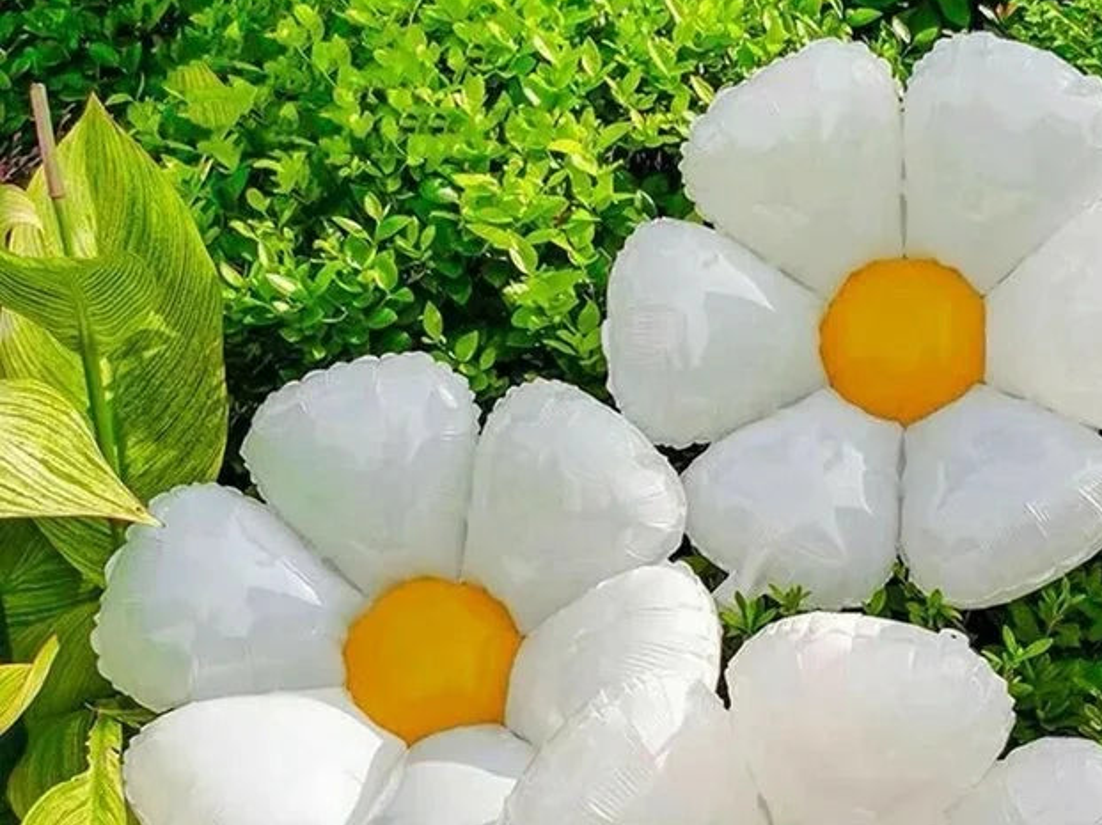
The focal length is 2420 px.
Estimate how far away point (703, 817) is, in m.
2.128
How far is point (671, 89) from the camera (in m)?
2.702
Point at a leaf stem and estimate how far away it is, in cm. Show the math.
Position in the image: (66, 245)
Edge pixels: (38, 82), (119, 472)
Size in the image = sqrt((119 - 38)**2 + (472 - 82)**2) = 398 px
Physical size ~ 40.2 cm
Distance from the camera = focal length * physical size / size in the image = 2420 * 40.2 / 398 = 244.4 cm
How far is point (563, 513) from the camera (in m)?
2.327
